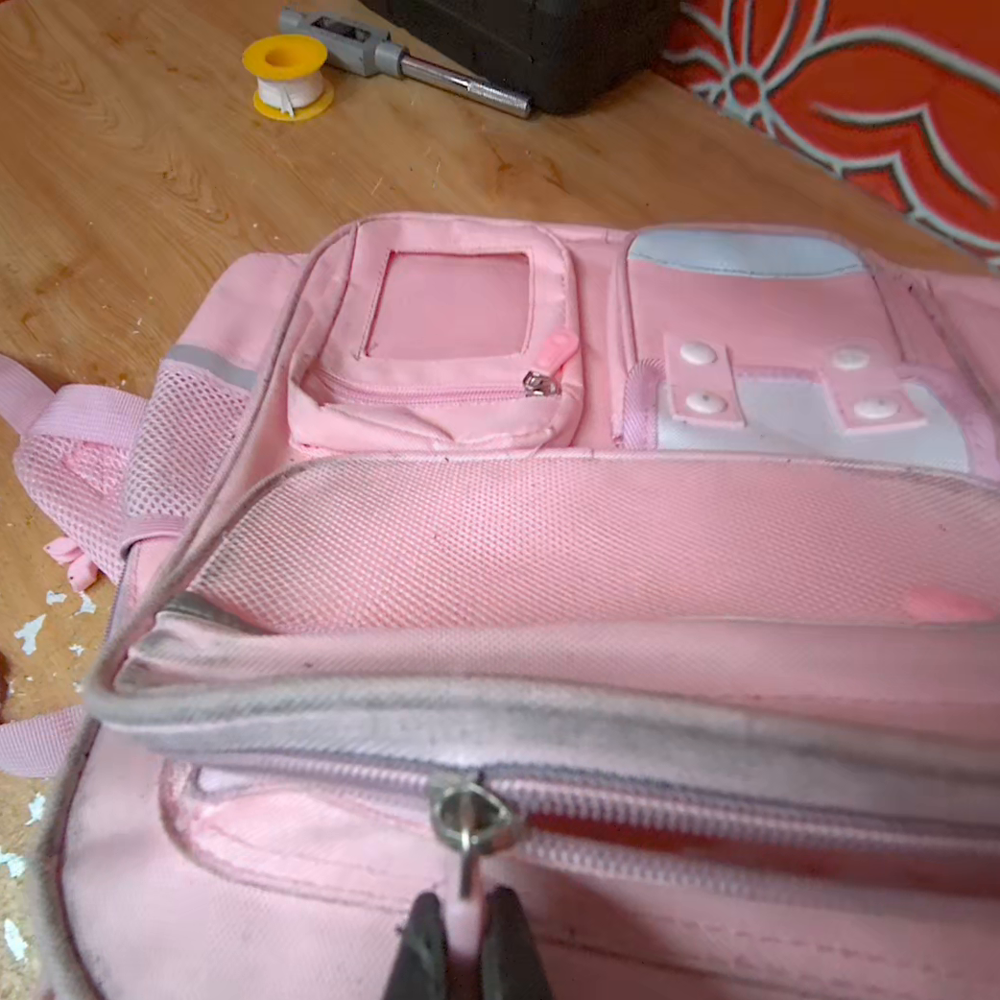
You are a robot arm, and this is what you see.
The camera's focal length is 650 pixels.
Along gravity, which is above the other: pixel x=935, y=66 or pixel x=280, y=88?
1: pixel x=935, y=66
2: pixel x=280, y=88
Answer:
1
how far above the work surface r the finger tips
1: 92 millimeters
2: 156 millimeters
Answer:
2
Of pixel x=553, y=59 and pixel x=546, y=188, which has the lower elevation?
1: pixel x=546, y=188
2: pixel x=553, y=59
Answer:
1
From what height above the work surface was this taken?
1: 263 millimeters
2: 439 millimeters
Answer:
1
